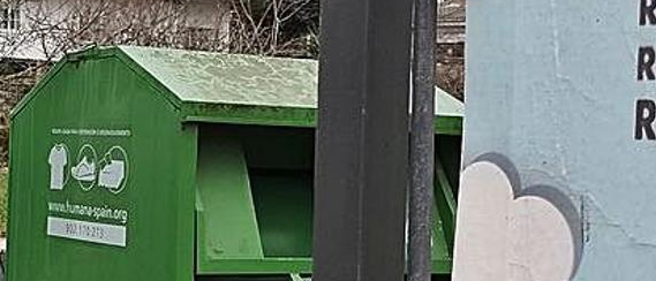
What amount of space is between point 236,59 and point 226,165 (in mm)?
339

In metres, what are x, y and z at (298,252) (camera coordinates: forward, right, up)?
(3.55, -0.07, -0.27)

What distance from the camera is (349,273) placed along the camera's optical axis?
1300 mm

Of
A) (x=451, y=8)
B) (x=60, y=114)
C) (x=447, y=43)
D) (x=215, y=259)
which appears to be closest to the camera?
(x=451, y=8)

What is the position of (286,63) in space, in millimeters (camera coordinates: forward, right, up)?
(3734, -104, 192)

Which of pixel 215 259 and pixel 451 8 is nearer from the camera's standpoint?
pixel 451 8

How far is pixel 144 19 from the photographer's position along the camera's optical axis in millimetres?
13236

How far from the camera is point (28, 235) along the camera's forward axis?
401 centimetres

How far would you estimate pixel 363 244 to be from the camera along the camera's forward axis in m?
1.29

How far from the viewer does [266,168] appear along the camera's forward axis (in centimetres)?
369

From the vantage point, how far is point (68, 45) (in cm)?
1147

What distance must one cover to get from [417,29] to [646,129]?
0.92ft

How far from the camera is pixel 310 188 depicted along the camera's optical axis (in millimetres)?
3739

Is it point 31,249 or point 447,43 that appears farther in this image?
point 31,249

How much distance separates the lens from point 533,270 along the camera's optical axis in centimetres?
115

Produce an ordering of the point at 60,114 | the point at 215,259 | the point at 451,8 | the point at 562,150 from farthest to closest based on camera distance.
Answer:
1. the point at 60,114
2. the point at 215,259
3. the point at 451,8
4. the point at 562,150

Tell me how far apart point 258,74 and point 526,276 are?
95.6 inches

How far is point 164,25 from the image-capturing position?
43.8ft

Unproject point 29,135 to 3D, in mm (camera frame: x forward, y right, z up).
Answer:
(4042, -818, 15)

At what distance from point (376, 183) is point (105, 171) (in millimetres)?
2366

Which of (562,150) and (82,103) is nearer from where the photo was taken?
(562,150)

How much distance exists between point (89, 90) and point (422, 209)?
2.50 m

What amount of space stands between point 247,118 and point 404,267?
6.64ft
